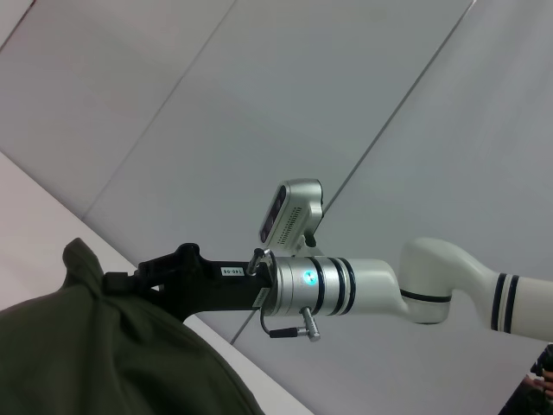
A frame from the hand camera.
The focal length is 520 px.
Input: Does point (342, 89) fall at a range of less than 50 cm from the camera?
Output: no
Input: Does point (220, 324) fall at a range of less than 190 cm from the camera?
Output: yes
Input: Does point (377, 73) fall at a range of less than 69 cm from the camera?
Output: no
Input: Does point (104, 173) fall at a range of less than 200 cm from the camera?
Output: yes
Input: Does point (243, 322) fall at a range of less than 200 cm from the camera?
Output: yes
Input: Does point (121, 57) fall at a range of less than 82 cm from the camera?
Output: no
